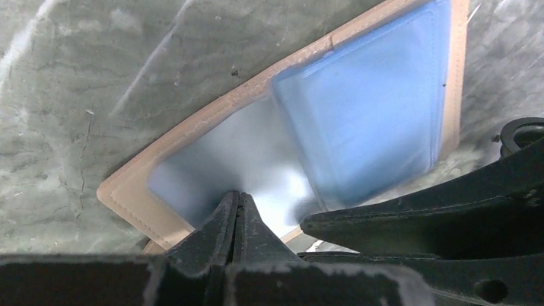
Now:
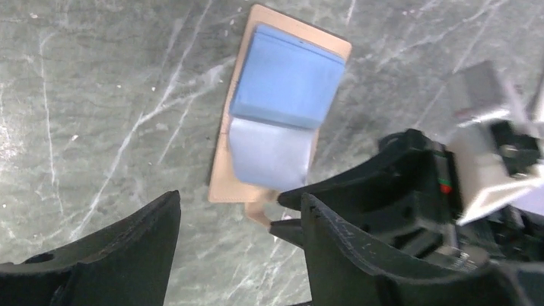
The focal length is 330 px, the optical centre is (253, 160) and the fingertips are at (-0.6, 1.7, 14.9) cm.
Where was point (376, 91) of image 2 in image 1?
[537, 38]
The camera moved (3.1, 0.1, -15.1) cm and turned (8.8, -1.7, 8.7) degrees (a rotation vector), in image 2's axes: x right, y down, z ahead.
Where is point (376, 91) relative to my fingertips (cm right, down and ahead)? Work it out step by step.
Same point in image 1: (537, 38)
Lens distortion: small
Corrected for the turn = (537, 38) rotated by (-8.8, 1.7, -8.7) degrees = (521, 50)
Disparity in x = 521 − 376 = 145 px
Pixels from centre = 521 − 253 = 268 px
Depth = (focal length × move right − pixels from centre × move ahead) / disparity = (330 × 3.1 − 268 × (-15.1)) / 145 = (1023 − (-4046.8)) / 145 = 5069.8 / 145 = 35.0 cm
Right of the camera = (x − centre x) × depth / focal length = (376 − 253) × 35.0 / 330 = 13.0 cm
Down from the camera = (y − centre y) × depth / focal length = (91 − 160) × 35.0 / 330 = -7.3 cm
From the fingertips = (right, down, depth) − fingertips = (13.0, -7.3, 35.0) − (-0.6, 1.7, 14.9) = (13.6, -9.0, 20.1) cm
Between the fingers? no
